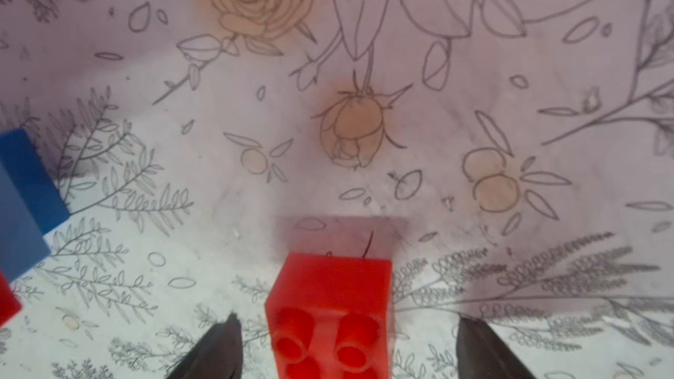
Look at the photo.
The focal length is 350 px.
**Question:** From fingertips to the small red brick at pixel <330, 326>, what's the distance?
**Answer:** 1.4 cm

